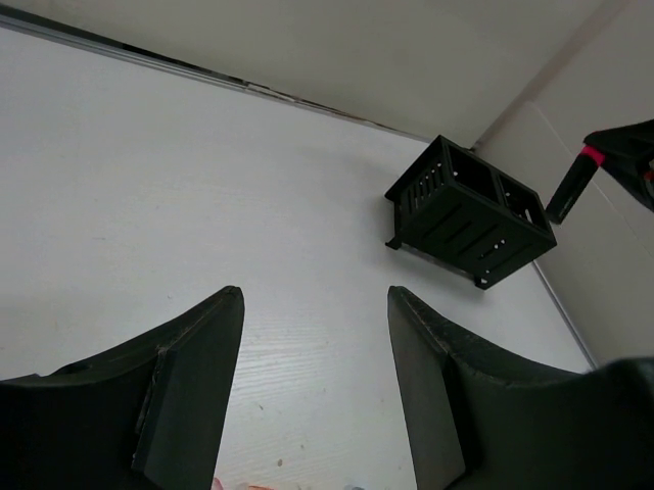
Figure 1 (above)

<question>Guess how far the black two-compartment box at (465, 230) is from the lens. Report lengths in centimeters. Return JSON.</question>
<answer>{"answer_cm": 51.7}</answer>
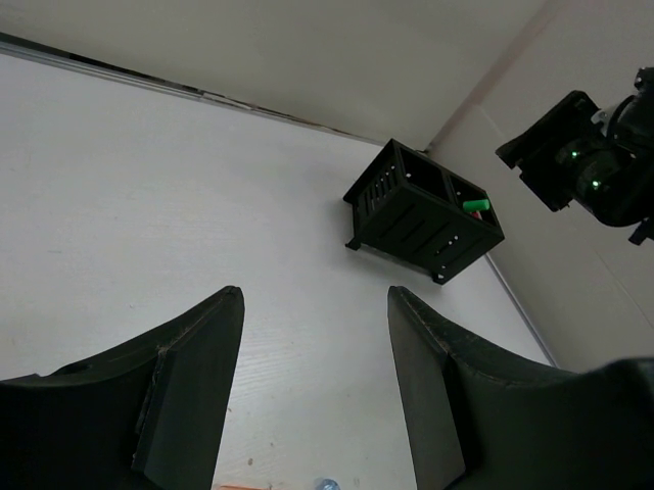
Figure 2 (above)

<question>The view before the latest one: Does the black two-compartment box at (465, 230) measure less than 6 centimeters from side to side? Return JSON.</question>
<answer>{"answer": false}</answer>
